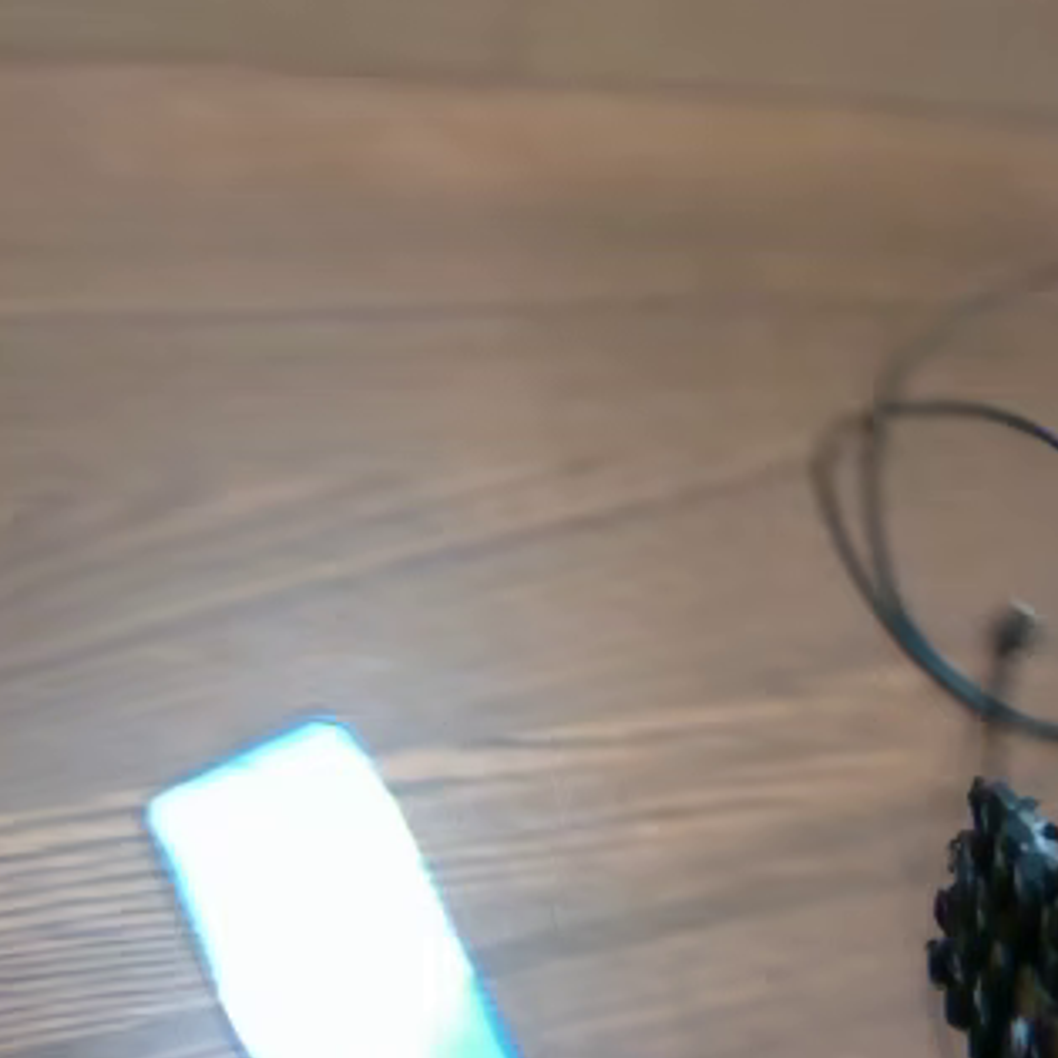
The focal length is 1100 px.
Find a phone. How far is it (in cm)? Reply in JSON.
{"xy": [334, 955], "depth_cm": 36.6}
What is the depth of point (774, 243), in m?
0.620
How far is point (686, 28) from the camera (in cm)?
63.5
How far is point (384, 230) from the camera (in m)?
0.545
